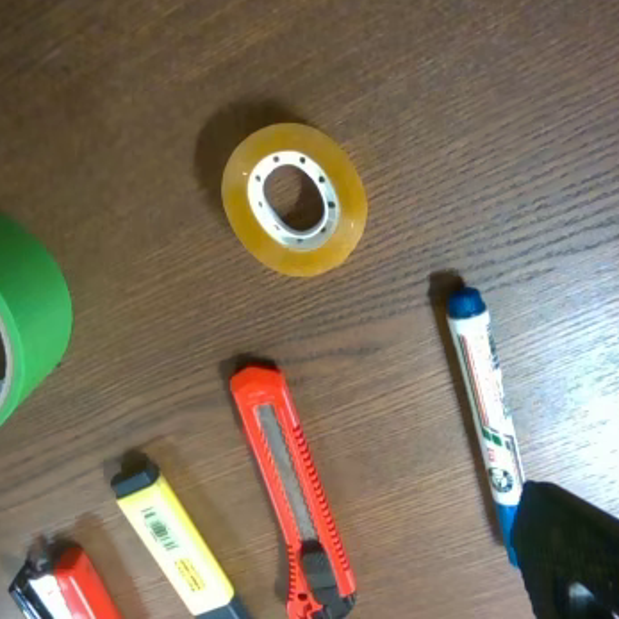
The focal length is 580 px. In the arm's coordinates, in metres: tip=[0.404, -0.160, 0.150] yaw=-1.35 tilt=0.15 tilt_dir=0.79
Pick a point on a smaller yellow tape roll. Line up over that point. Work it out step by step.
Smaller yellow tape roll: at (295, 252)
Spot straight below the gripper: (274, 268)
Gap right in the image ~ 0.008 m
Gap up in the image ~ 0.012 m
Image right, in the arm's axes = (cos(yaw), sin(yaw)) = (cos(-1.35), sin(-1.35)) = (0.219, -0.976)
Image up, in the arm's axes = (-sin(yaw), cos(yaw)) = (0.976, 0.219)
Move = gap right * image right + gap up * image up = 0.008 * (0.219, -0.976) + 0.012 * (0.976, 0.219) = (0.013, -0.005) m
Goal = tip + move = (0.404, -0.160) + (0.013, -0.005) = (0.417, -0.165) m
Distance to move = sqrt(0.013**2 + (-0.005)**2) = 0.014 m
Lined up already (within 0.02 m)? 0.014 < 0.02, so yes
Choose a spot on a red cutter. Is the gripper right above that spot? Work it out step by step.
Red cutter: at (323, 585)
Spot straight below the gripper: (274, 268)
Gap right in the image ~ 0.027 m
Gap up in the image ~ -0.156 m
Image right, in the arm's axes = (cos(yaw), sin(yaw)) = (cos(-1.35), sin(-1.35)) = (0.219, -0.976)
Image up, in the arm's axes = (-sin(yaw), cos(yaw)) = (0.976, 0.219)
Move = gap right * image right + gap up * image up = 0.027 * (0.219, -0.976) + (-0.156) * (0.976, 0.219) = (-0.146, -0.061) m
Goal = tip + move = (0.404, -0.160) + (-0.146, -0.061) = (0.258, -0.221) m
Distance to move = sqrt((-0.146)**2 + (-0.061)**2) = 0.158 m
Lined up (within 0.02 m)? 0.158 >= 0.02, so no
